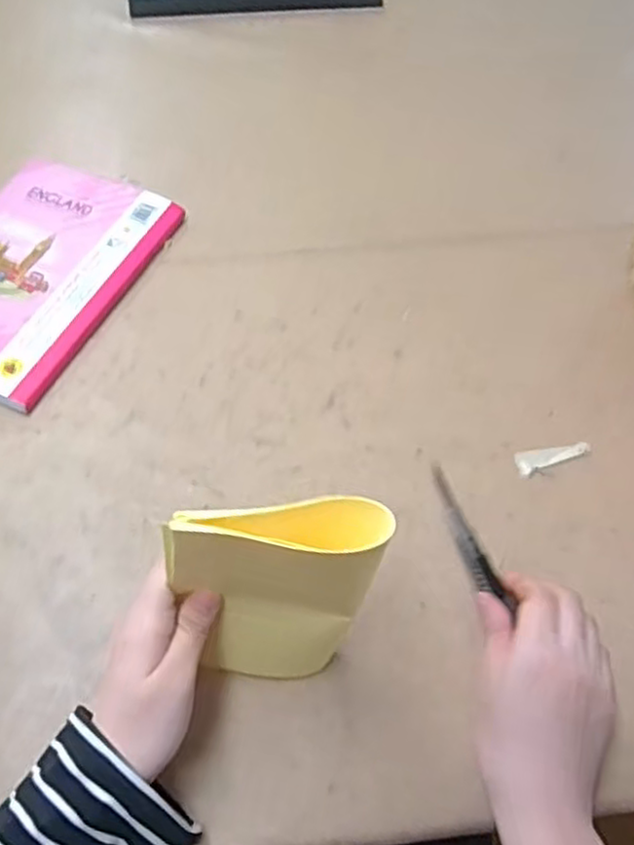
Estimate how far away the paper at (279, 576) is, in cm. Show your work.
Edge pixels: (163, 531), (395, 531)
Real size ~ 12.5 cm
Size in pixels = 395 - 163 = 232 px
Focal length ~ 710 px
Depth = focal length * real size / size in pixels = 710 * 12.5 / 232 = 38.3 cm
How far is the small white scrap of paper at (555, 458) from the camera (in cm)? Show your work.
Edge pixels: (515, 464), (590, 450)
Real size ~ 5.8 cm
Size in pixels = sqrt((590 - 515)**2 + (464 - 450)**2) = 76 px
Depth = focal length * real size / size in pixels = 710 * 5.8 / 76 = 54.2 cm
